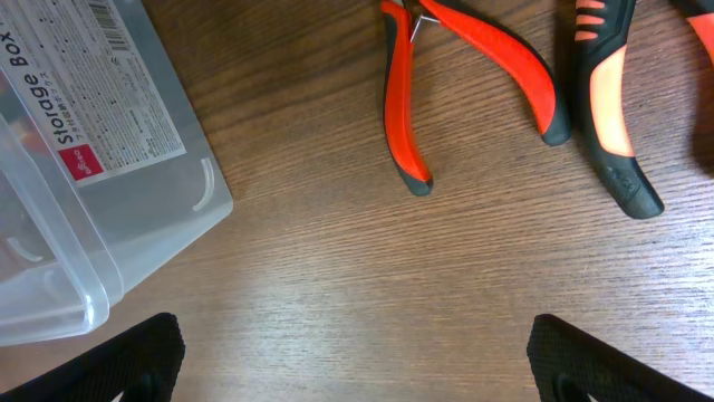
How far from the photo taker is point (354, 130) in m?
0.180

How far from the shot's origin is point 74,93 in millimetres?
144

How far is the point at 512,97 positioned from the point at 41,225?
0.595 ft

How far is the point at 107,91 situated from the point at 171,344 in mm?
126

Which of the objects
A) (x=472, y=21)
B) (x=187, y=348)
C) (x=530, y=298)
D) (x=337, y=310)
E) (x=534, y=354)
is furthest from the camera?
(x=187, y=348)

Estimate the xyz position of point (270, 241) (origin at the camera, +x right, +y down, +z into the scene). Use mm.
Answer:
(-52, 26, 227)

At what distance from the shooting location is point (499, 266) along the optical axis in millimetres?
178

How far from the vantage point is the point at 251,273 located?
243 millimetres

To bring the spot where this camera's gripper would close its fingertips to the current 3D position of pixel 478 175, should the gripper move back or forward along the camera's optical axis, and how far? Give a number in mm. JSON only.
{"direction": "forward", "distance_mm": 71}

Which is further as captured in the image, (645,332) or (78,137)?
(645,332)

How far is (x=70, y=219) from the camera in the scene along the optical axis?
0.429ft

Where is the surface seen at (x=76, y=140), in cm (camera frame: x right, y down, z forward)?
(-10.9, -2.3, 14.0)

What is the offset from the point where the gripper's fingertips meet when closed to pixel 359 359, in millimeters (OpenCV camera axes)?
(4, 69, 141)

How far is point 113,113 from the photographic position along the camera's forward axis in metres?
0.158

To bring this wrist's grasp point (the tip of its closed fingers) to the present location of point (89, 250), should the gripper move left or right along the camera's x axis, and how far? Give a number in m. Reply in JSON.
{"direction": "left", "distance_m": 0.099}

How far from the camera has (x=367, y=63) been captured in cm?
16.6

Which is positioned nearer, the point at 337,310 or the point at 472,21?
the point at 472,21

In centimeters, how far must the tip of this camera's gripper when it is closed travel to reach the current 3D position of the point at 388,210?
10.1

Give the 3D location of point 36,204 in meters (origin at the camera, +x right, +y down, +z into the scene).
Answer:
(-0.108, 0.002, 0.122)

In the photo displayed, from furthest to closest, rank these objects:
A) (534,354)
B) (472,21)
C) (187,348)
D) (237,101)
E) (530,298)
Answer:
(187,348)
(237,101)
(530,298)
(472,21)
(534,354)

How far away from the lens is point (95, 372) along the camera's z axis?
6.4cm

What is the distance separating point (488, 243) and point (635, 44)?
0.098 metres

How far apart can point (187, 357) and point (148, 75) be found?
0.240 metres

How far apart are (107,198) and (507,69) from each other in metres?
0.166

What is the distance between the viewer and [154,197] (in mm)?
169

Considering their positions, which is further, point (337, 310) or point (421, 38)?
point (337, 310)

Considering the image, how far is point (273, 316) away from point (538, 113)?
0.204m
